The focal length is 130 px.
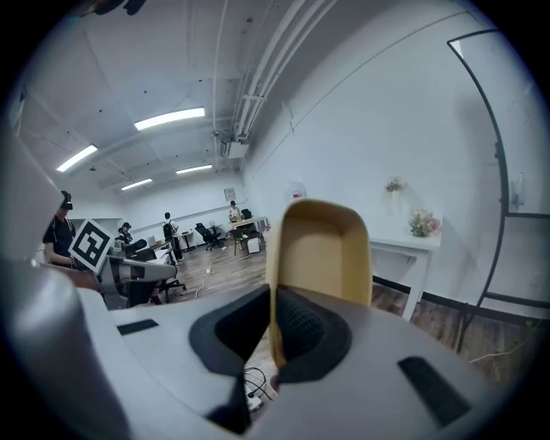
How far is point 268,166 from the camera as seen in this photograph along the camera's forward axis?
291.2 centimetres

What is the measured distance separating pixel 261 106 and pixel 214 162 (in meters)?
2.840

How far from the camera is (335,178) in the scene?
138.9 cm

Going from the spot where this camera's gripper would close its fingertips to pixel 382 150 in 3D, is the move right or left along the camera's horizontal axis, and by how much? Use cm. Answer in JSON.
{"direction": "right", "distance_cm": 87.9}

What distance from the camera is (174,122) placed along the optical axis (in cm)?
202.0

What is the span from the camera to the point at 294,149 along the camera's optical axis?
6.317 ft

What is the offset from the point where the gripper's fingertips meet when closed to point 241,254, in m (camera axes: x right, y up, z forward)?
(-0.949, -0.830, 2.981)

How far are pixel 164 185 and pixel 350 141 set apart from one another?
20.583 ft

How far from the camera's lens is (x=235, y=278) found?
1963 mm

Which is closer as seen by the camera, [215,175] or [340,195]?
[340,195]

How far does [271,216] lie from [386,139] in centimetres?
294.5

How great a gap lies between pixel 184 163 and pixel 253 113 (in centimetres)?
341.2

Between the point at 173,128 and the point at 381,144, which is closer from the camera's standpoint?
the point at 381,144

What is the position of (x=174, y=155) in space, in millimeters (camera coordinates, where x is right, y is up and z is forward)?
(-3422, 2067, 3255)

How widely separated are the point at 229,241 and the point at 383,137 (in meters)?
4.985

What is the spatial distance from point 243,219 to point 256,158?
80.31 inches

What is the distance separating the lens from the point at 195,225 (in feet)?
15.688

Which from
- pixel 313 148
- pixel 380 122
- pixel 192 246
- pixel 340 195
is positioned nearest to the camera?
pixel 380 122

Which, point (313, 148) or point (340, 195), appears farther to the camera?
point (313, 148)

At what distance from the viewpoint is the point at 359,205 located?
1200 millimetres

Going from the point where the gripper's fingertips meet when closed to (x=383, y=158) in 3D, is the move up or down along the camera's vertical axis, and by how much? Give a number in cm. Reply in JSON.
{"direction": "up", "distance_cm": 56.9}

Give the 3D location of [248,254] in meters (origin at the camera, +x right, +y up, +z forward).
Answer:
(-0.738, -0.854, 3.011)

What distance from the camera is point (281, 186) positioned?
8.547ft

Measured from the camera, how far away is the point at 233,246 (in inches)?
160.26

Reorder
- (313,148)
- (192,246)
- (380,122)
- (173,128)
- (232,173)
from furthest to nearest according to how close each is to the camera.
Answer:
(232,173) > (192,246) > (173,128) > (313,148) > (380,122)

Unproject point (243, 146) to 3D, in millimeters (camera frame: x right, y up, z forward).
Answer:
(-997, 2041, 3257)

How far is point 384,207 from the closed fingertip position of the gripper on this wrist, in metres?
1.288
